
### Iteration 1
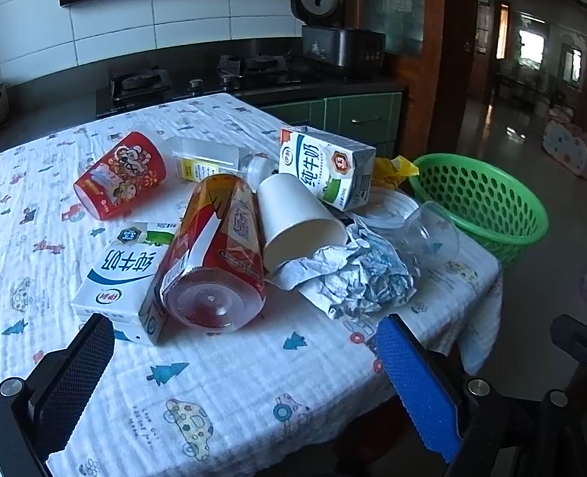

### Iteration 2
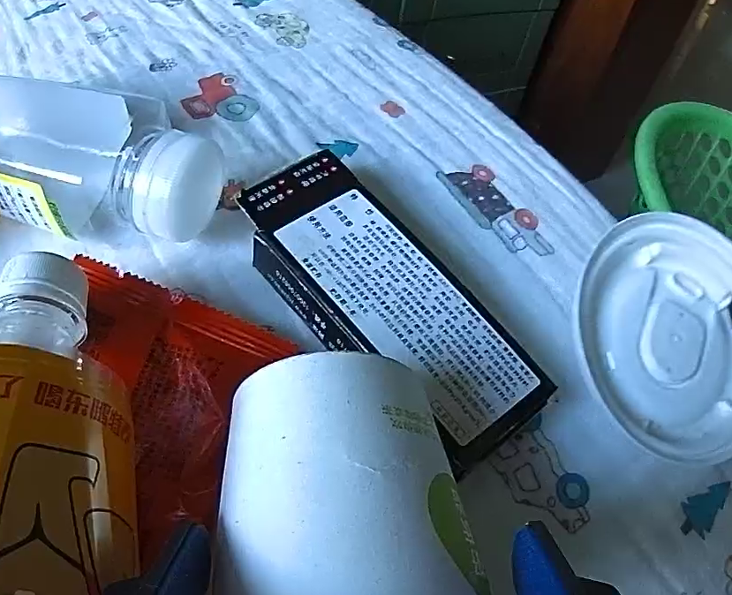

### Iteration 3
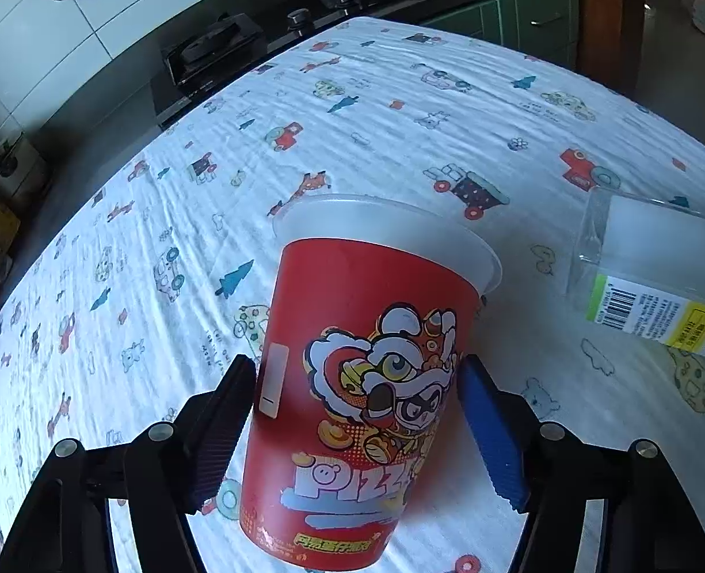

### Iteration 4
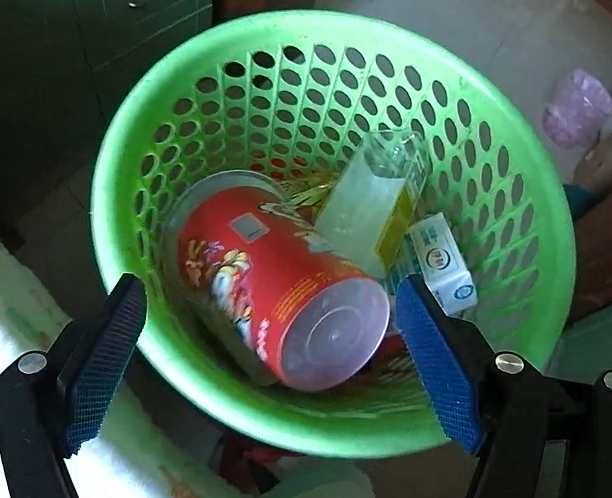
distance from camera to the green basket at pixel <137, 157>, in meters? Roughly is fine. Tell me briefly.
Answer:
Somewhere near 0.19 metres.
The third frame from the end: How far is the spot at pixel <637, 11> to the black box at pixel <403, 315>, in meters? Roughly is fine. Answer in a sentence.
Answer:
They're about 1.05 metres apart.
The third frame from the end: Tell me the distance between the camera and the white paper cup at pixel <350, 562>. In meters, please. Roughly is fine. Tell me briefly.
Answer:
Roughly 0.09 metres.
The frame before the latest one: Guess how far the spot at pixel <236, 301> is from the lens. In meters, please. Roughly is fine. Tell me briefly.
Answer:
Approximately 0.21 metres.
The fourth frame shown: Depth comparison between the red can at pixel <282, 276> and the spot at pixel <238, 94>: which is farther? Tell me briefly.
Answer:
The spot at pixel <238, 94>, I'd say.
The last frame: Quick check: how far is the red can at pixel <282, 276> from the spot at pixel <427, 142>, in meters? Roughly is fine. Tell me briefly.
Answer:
Roughly 0.20 metres.
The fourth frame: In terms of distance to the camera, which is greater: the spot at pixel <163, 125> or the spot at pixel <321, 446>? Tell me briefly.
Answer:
The spot at pixel <163, 125>.
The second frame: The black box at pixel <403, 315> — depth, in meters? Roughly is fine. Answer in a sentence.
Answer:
I'd estimate 0.17 metres.
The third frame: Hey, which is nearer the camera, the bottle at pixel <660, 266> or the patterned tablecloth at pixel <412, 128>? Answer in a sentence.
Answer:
It looks like the bottle is nearer.
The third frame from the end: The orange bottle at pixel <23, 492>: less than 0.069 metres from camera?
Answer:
No
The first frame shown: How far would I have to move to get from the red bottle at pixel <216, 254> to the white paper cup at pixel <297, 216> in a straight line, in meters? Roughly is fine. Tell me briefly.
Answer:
Around 0.08 metres.
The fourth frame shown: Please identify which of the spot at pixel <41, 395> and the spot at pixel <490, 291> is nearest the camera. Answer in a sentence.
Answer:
The spot at pixel <41, 395> sits closer.
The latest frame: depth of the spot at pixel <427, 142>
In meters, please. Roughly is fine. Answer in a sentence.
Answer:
I'd say 0.31 metres.
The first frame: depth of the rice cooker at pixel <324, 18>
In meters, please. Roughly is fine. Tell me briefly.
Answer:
Around 1.15 metres.
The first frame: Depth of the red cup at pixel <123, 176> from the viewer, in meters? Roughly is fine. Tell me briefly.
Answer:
Roughly 0.34 metres.
